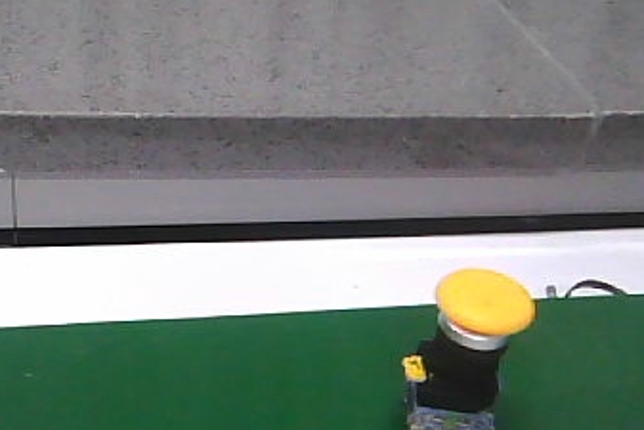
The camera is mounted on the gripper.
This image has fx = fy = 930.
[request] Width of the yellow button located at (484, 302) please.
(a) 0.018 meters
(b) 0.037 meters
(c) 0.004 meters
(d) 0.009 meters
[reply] b
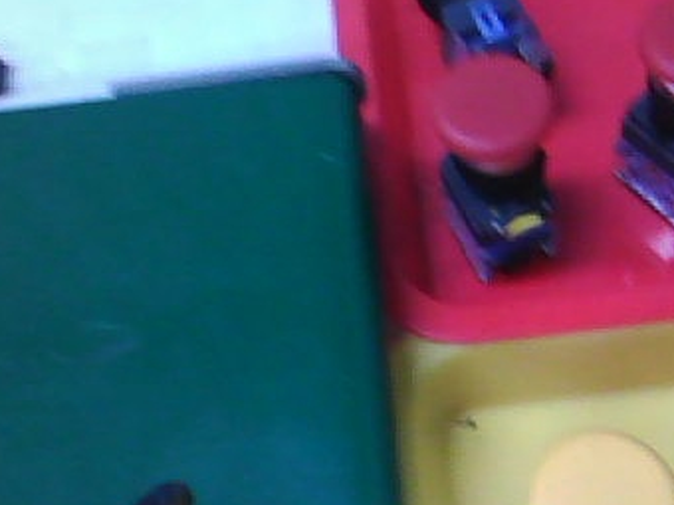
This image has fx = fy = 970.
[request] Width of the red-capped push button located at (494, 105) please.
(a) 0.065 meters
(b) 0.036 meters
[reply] b
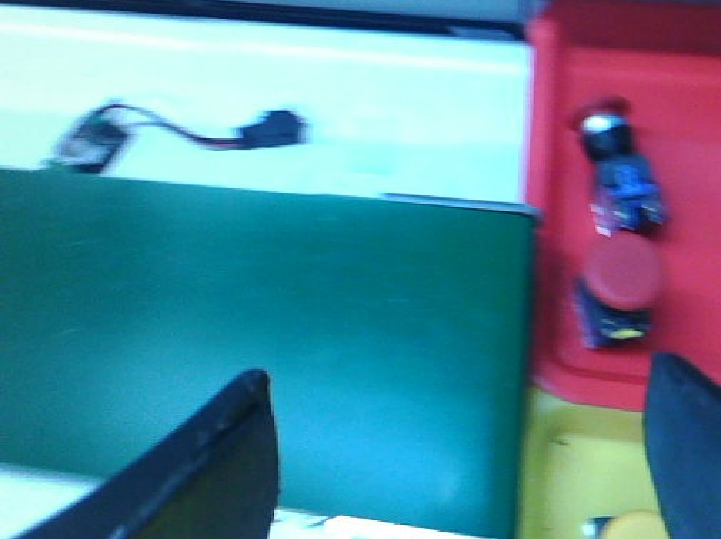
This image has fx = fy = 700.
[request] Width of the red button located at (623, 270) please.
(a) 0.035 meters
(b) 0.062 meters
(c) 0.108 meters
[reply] a
